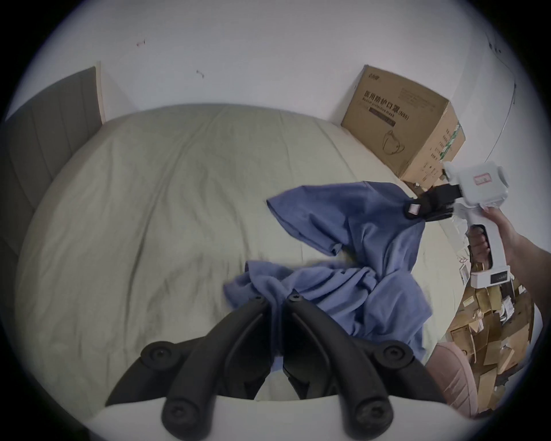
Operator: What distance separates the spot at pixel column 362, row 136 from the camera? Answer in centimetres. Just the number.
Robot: 81.8
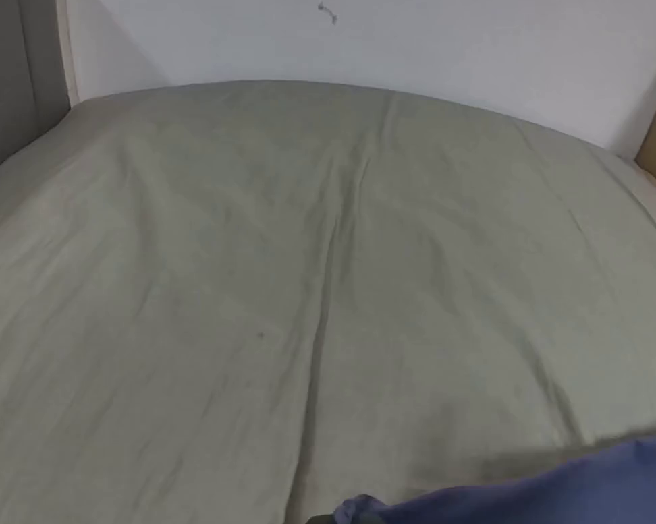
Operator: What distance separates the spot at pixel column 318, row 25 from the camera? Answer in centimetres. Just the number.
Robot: 76.6
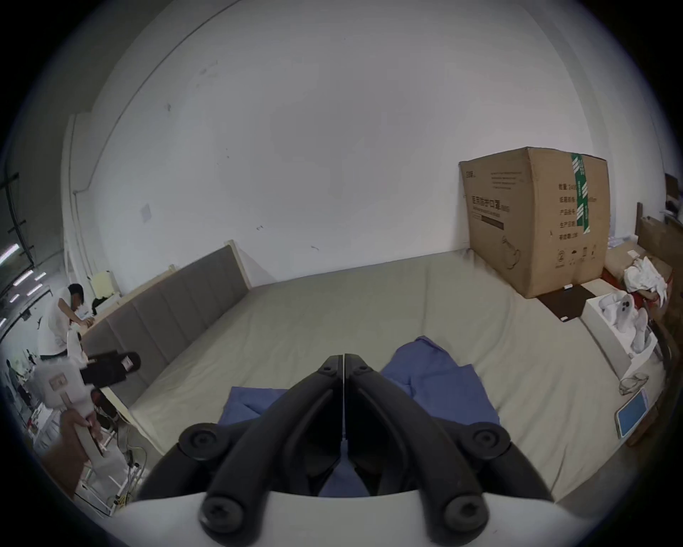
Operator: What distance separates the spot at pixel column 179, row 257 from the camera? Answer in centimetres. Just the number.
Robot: 148.6
